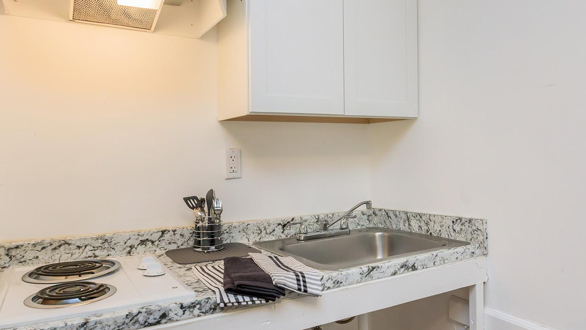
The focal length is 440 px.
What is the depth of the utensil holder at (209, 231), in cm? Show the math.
Endpoints: (207, 216), (207, 252)
Physical size ~ 13.0 cm
Size in the image = 252 - 216 = 36 px
Distance from the camera = focal length * physical size / size in the image = 440 * 13.0 / 36 = 158.9 cm
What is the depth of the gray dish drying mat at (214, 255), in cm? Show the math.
Endpoints: (169, 258), (251, 248)
Physical size ~ 28.8 cm
Size in the image = sqrt((251 - 169)**2 + (258 - 248)**2) = 83 px
Distance from the camera = focal length * physical size / size in the image = 440 * 28.8 / 83 = 152.7 cm
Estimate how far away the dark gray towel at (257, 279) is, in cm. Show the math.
Endpoints: (223, 278), (284, 290)
Physical size ~ 16.2 cm
Size in the image = sqrt((284 - 223)**2 + (290 - 278)**2) = 62 px
Distance from the camera = focal length * physical size / size in the image = 440 * 16.2 / 62 = 115.0 cm
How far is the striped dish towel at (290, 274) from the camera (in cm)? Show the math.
Endpoints: (249, 256), (322, 277)
Physical size ~ 21.1 cm
Size in the image = sqrt((322 - 249)**2 + (277 - 256)**2) = 76 px
Distance from the camera = focal length * physical size / size in the image = 440 * 21.1 / 76 = 122.2 cm
